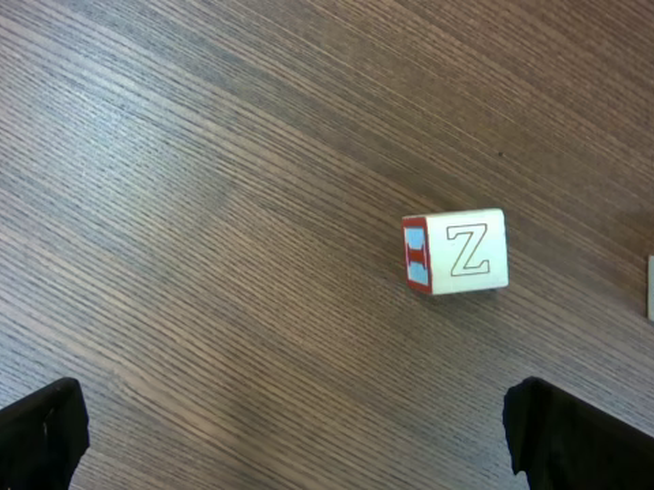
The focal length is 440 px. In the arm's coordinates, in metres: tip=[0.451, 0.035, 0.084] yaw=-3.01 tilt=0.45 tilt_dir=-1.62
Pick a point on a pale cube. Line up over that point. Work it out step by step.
Pale cube: pixel (455, 240)
Spot straight below the gripper: (282, 321)
Gap right in the image ≈ 0.062 m
Gap up in the image ≈ 0.035 m
Image right, in the arm's axes = (cos(yaw), sin(yaw)) = (cos(-3.01), sin(-3.01)) = (-0.991, -0.131)
Image up, in the arm's axes = (-sin(yaw), cos(yaw)) = (0.131, -0.991)
Move = gap right × image right + gap up × image up = 0.062 × (-0.991, -0.131) + 0.035 × (0.131, -0.991) = (-0.057, -0.043) m
Goal = tip + move = (0.451, 0.035) + (-0.057, -0.043) = (0.394, -0.008) m
Distance to move = √((-0.057)² + (-0.043)²) = 0.071 m
Already lined up (within 0.02 m)? 0.071 ≥ 0.02, so no
